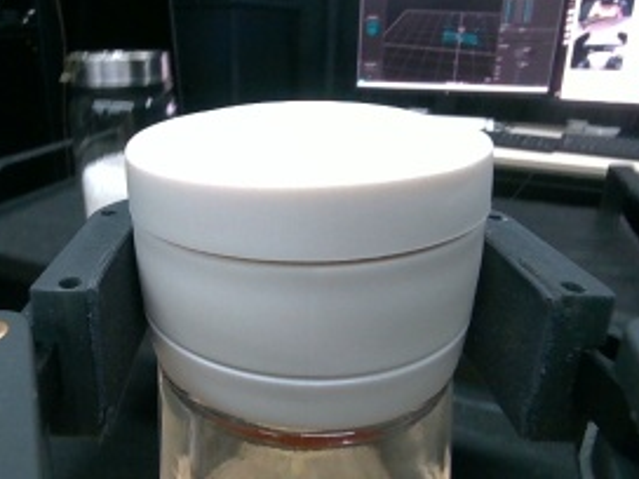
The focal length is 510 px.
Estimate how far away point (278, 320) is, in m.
0.067
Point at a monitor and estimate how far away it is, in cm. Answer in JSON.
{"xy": [461, 36], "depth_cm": 180.9}
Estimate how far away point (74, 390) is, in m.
0.072
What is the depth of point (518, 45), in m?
1.747
